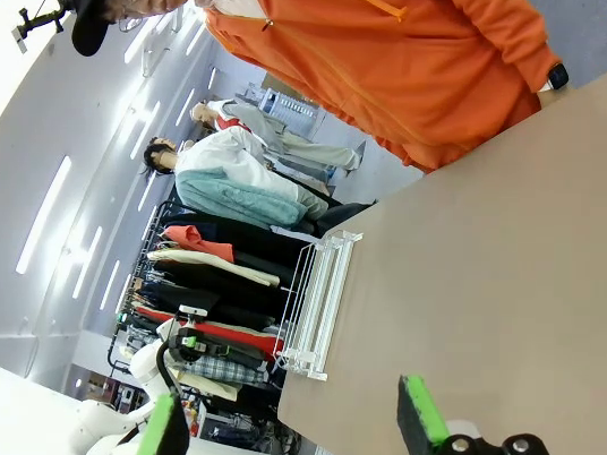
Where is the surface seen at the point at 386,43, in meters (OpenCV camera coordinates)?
(0.118, -0.262, 0.541)

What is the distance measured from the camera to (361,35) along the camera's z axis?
0.54m

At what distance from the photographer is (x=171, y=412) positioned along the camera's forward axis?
0.370 ft

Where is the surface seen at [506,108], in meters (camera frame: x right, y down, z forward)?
(0.310, -0.187, 0.565)

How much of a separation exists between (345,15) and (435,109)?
188mm

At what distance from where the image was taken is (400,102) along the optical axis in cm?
57.8

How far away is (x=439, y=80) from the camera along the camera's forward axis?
55.1 centimetres

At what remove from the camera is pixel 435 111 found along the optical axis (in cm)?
57.7

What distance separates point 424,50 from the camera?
0.54 meters

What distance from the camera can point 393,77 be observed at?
55.9 centimetres

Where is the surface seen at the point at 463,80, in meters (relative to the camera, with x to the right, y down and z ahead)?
(0.233, -0.216, 0.548)

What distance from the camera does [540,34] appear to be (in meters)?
0.46

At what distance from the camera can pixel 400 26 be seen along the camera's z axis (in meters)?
0.52
